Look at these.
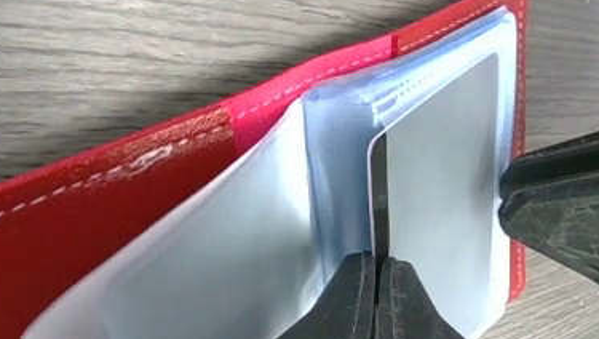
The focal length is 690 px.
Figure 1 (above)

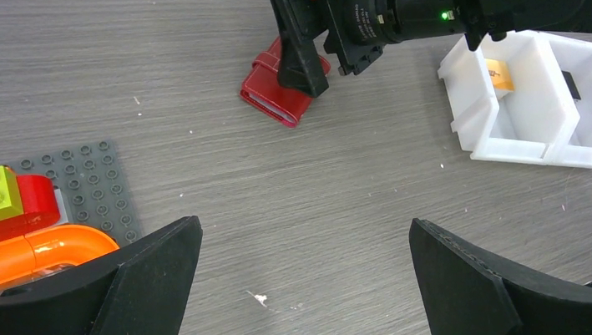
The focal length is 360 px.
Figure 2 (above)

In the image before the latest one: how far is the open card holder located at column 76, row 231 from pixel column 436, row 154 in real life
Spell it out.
eight centimetres
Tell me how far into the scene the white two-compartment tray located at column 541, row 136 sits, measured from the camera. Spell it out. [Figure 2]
forty-six centimetres
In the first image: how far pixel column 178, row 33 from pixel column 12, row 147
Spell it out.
three centimetres
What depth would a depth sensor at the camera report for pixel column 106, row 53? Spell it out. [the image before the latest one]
eleven centimetres
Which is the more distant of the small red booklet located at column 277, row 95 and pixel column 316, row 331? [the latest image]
the small red booklet located at column 277, row 95
